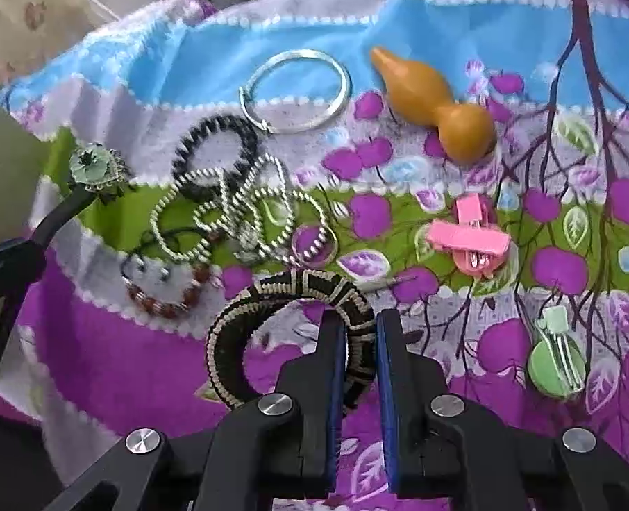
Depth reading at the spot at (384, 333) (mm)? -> 105 millimetres
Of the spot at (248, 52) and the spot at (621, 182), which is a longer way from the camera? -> the spot at (248, 52)
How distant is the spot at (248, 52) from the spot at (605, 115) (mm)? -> 219 millimetres
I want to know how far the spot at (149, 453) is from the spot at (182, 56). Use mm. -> 259 millimetres
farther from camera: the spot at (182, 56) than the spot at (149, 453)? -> yes
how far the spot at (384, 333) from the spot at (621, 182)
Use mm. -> 143 millimetres
